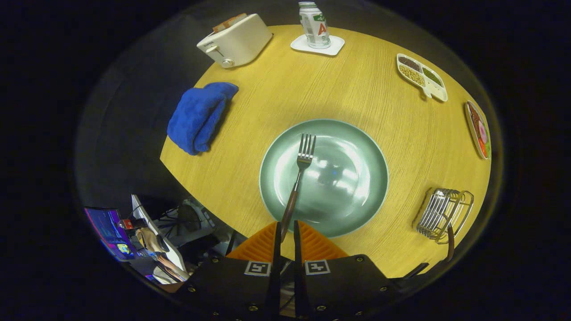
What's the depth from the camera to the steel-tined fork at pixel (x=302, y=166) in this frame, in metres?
0.239 m
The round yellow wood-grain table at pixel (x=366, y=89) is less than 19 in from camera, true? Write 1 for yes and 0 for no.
1
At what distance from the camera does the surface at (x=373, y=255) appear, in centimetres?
19.4 cm
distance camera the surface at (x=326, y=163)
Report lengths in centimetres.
23.3 cm
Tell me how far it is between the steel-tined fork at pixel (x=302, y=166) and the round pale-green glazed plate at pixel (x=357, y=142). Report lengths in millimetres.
101 mm
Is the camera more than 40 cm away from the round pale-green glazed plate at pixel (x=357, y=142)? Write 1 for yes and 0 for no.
0
